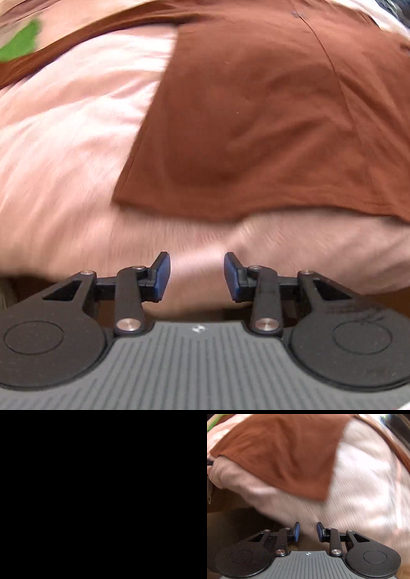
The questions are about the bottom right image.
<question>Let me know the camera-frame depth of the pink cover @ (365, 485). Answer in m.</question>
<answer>approximately 0.146 m</answer>
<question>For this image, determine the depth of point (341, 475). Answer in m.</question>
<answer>approximately 0.150 m</answer>
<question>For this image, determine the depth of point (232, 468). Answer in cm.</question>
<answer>approximately 14.6 cm</answer>
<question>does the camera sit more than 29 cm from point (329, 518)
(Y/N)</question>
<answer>N</answer>
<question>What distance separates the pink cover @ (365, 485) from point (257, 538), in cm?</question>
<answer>approximately 18.1 cm</answer>
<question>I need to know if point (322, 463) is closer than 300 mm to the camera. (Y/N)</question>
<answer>Y</answer>
